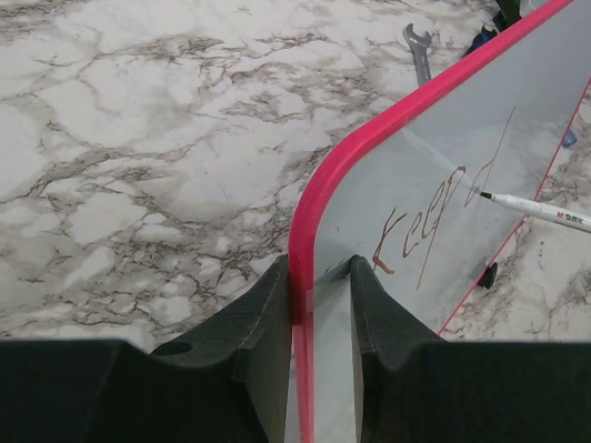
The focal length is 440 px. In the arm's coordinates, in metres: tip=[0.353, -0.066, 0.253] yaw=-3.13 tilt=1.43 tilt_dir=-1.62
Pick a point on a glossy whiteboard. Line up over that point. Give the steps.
Glossy whiteboard: at (391, 198)
Where the gripper would land: (322, 266)
Error right in the picture ≈ 0.017 m
Error up in the picture ≈ 0.021 m
Picture right, in the arm's axes = (cos(yaw), sin(yaw)) = (cos(-3.13), sin(-3.13)) = (-1.000, -0.012)
Picture up, in the arm's axes = (-sin(yaw), cos(yaw)) = (0.012, -1.000)
Move = error right × picture right + error up × picture up = 0.017 × (-1.000, -0.012) + 0.021 × (0.012, -1.000) = (-0.017, -0.021) m
Goal = tip + move = (0.353, -0.066) + (-0.017, -0.021) = (0.336, -0.087) m
Distance to move = √((-0.017)² + (-0.021)²) = 0.027 m
Lined up already (within 0.02 m)? 0.027 ≥ 0.02, so no
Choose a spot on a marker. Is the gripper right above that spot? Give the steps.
Marker: at (542, 211)
Where the gripper would land: (322, 266)
Error right in the picture ≈ 0.151 m
Error up in the picture ≈ 0.073 m
Picture right, in the arm's axes = (cos(yaw), sin(yaw)) = (cos(-3.13), sin(-3.13)) = (-1.000, -0.012)
Picture up, in the arm's axes = (-sin(yaw), cos(yaw)) = (0.012, -1.000)
Move = error right × picture right + error up × picture up = 0.151 × (-1.000, -0.012) + 0.073 × (0.012, -1.000) = (-0.150, -0.075) m
Goal = tip + move = (0.353, -0.066) + (-0.150, -0.075) = (0.203, -0.141) m
Distance to move = √((-0.150)² + (-0.075)²) = 0.168 m
Lined up (within 0.02 m)? 0.168 ≥ 0.02, so no
